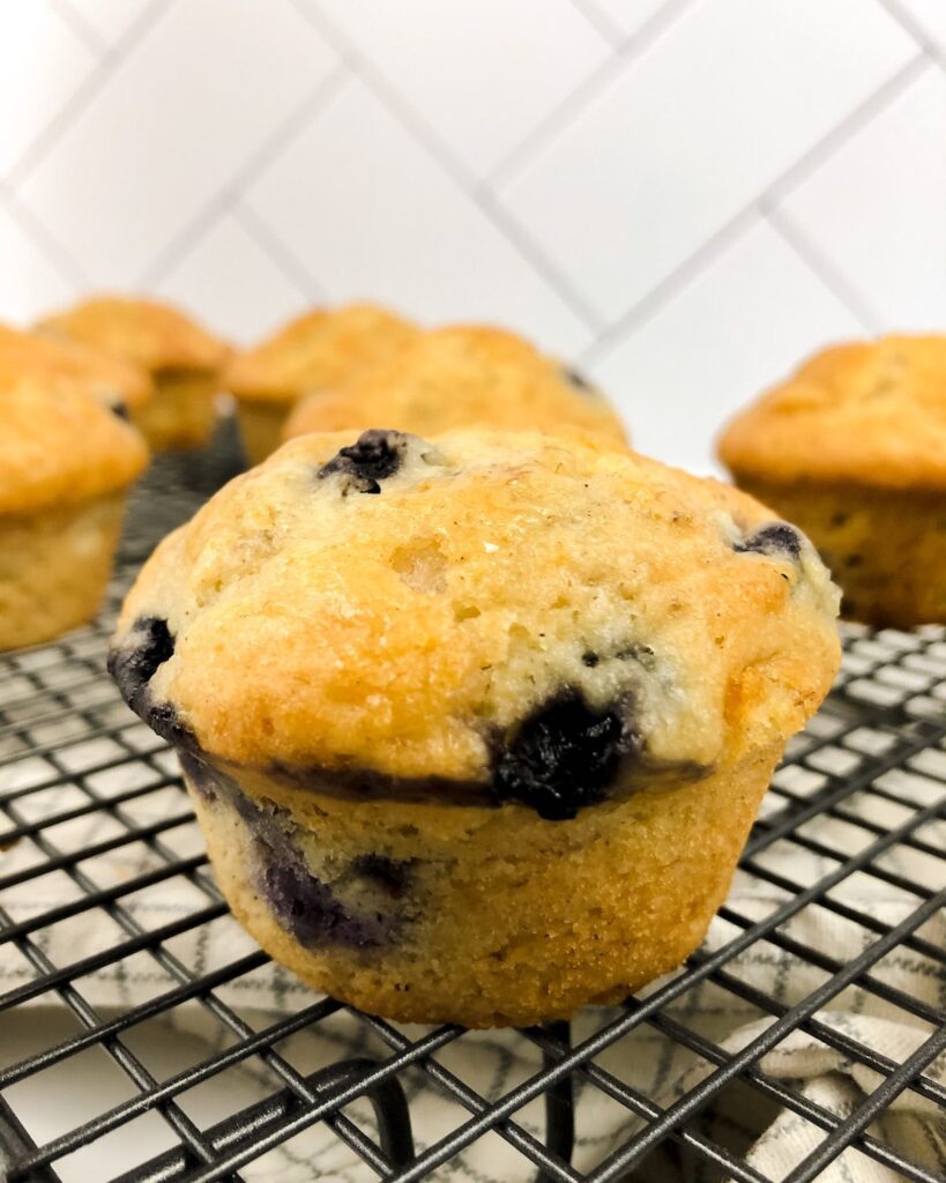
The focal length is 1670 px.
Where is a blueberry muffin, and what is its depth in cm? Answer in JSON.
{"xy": [477, 707], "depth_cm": 16.0}
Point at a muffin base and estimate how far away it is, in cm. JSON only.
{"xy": [485, 891], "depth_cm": 17.1}
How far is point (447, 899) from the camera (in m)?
0.172
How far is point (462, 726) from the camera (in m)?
0.159
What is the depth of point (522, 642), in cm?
16.4
